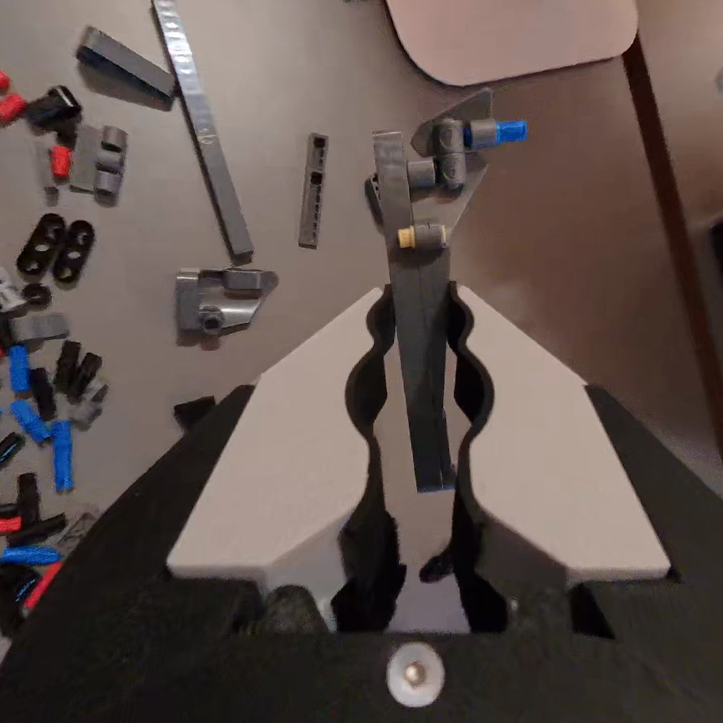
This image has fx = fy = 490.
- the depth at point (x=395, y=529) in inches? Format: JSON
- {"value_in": 9.1}
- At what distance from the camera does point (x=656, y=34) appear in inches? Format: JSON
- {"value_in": 11.0}
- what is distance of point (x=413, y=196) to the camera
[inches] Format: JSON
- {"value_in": 5.2}
